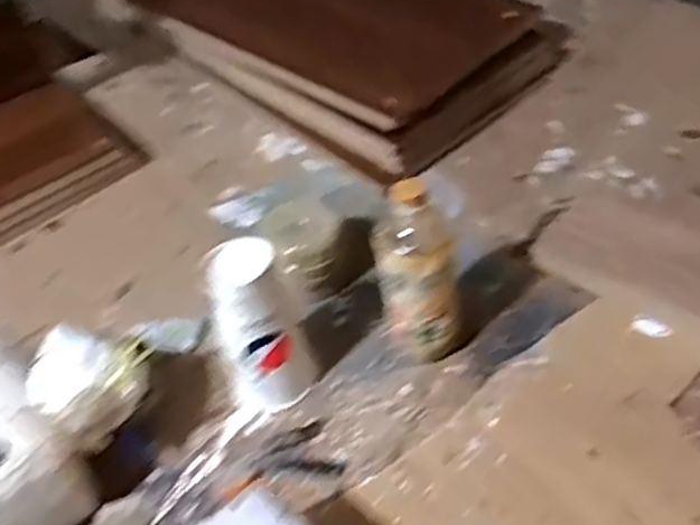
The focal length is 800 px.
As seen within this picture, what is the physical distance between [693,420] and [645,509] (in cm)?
10.7

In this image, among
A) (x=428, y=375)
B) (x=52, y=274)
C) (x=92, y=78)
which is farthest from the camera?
(x=92, y=78)

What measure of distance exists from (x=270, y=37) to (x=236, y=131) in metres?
0.247

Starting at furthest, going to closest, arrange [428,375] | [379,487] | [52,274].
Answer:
[52,274]
[428,375]
[379,487]

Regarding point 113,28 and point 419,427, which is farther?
point 113,28

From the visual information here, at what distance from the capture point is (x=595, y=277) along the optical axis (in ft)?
2.783

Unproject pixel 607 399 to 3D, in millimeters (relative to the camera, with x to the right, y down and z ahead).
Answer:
(251, 132, 761)

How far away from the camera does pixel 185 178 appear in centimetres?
110.6

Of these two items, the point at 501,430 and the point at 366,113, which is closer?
the point at 501,430

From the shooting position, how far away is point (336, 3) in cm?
123.4

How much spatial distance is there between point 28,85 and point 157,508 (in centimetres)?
76.1

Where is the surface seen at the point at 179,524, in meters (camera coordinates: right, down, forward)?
(-0.151, 0.235, 0.744)

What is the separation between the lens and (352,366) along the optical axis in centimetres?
107.2

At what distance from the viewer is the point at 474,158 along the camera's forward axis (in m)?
1.068

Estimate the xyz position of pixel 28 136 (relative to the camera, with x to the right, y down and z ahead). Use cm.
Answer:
(-47.8, -19.2, 124.5)

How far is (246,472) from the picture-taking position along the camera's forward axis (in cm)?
76.8

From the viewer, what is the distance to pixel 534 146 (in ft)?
3.562

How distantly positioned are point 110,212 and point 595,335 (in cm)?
63.9

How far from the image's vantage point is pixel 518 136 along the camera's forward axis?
43.58 inches

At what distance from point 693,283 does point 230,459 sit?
49.9 cm

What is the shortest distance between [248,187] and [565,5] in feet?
2.203

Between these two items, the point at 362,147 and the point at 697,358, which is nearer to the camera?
the point at 697,358

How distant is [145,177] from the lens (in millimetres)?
1126
